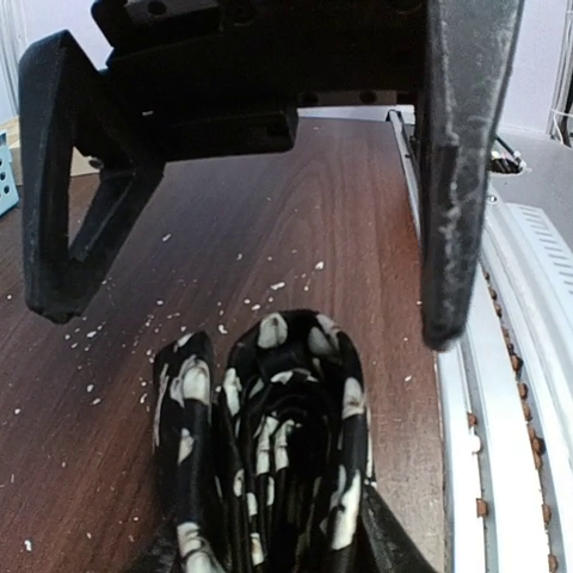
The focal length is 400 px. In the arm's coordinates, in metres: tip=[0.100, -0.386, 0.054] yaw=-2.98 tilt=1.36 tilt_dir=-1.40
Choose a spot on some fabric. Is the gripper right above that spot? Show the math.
Fabric: pixel (263, 454)
Going straight down, the gripper lands at: (285, 551)
Offset right in the image ≈ -0.004 m
Offset up in the image ≈ 0.016 m
Image right, in the arm's axes = (cos(yaw), sin(yaw)) = (cos(-2.98), sin(-2.98)) = (-0.987, -0.161)
Image up, in the arm's axes = (-sin(yaw), cos(yaw)) = (0.161, -0.987)
Move = offset right * image right + offset up * image up = -0.004 * (-0.987, -0.161) + 0.016 * (0.161, -0.987) = (0.007, -0.015) m
New position = tip + move = (0.100, -0.386) + (0.007, -0.015) = (0.107, -0.401) m
Length of the move = sqrt(0.007^2 + (-0.015)^2) = 0.017 m
Lined up (within 0.02 m)? 0.017 < 0.02, so yes
